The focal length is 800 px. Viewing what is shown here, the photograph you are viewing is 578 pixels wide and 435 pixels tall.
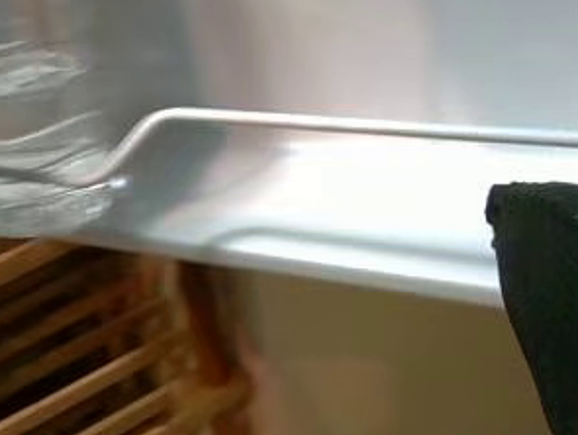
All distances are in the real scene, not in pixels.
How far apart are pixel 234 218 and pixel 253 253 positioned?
1.4 cm

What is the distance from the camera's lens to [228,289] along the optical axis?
499 millimetres

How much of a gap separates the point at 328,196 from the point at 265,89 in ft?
0.146

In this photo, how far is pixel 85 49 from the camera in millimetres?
277

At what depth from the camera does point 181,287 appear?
51.4 cm

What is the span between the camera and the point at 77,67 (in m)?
0.278

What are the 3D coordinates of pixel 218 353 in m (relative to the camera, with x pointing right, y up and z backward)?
(-0.048, -0.089, -0.540)

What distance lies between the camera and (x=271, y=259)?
273mm

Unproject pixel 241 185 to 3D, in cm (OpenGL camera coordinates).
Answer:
(-1.7, 1.2, -28.3)

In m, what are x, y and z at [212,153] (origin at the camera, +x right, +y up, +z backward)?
(-0.028, 0.023, -0.286)

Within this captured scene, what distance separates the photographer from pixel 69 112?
28.3 centimetres

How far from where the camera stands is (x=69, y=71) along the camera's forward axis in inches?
10.93

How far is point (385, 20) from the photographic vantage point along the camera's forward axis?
0.258 m

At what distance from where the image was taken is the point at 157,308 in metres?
0.534
